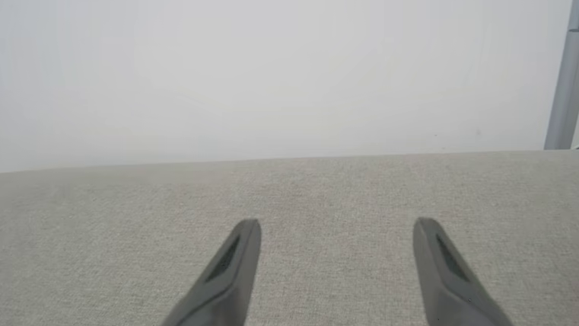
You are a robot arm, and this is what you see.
Which one is closer up, the surface at (x=41, y=179) or the surface at (x=429, y=168)? Reply in plain English. -> The surface at (x=429, y=168) is nearer the lens.
Pick the nearer of the surface at (x=184, y=129) and the surface at (x=393, y=42). Reply in plain English. -> The surface at (x=393, y=42) is closer to the camera.
How far is the surface at (x=393, y=42) away from the surface at (x=184, y=129)? Reply in plain English. -> Estimated: 37.8 cm.
